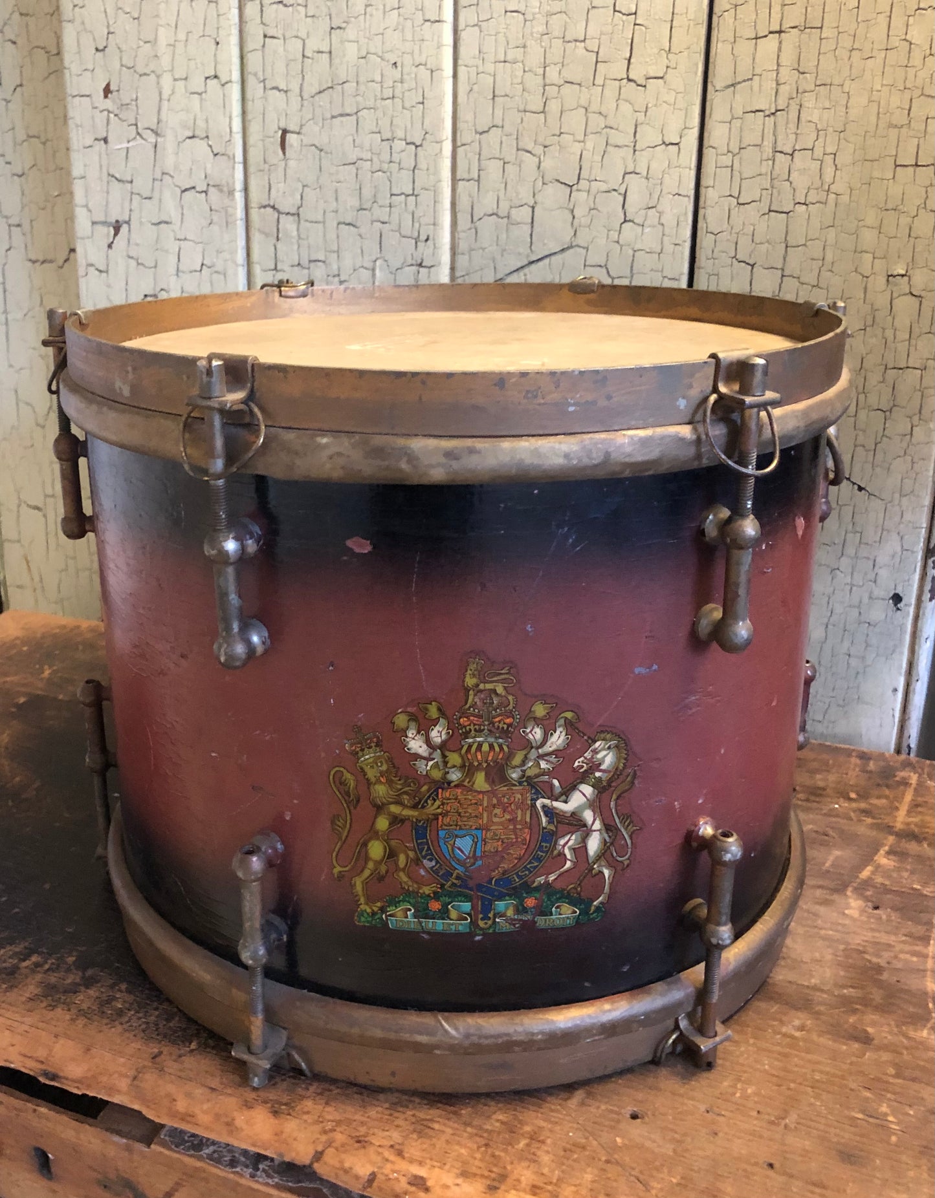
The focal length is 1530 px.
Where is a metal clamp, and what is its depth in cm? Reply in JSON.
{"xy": [222, 525], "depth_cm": 67.8}
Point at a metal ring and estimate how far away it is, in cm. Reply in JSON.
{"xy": [233, 464], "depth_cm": 67.2}
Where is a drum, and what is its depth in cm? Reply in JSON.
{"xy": [457, 663], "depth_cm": 69.9}
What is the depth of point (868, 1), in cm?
96.6
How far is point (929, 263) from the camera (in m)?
0.997
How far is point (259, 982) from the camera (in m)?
0.748
